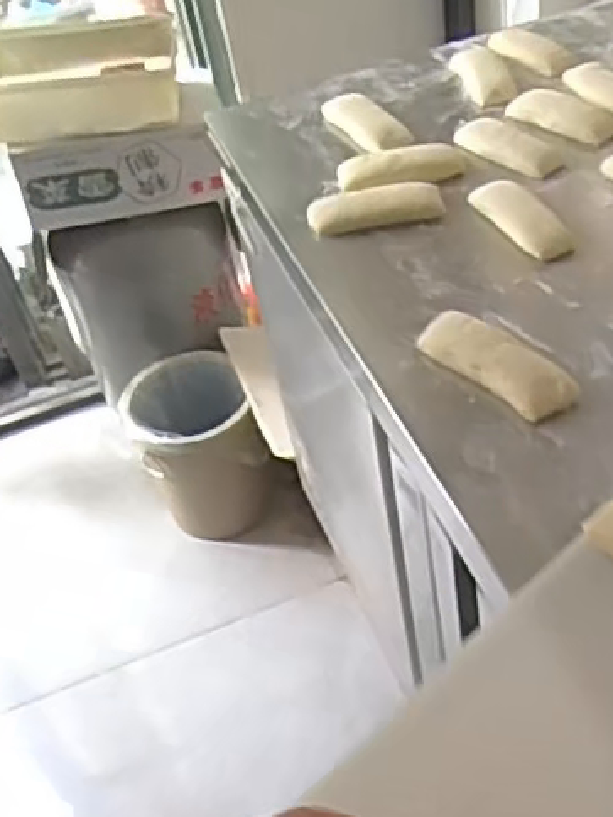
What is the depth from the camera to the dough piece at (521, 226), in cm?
85.8
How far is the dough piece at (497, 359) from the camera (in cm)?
72.4
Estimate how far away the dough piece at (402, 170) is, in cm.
94.4
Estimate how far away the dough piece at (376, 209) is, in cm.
89.6
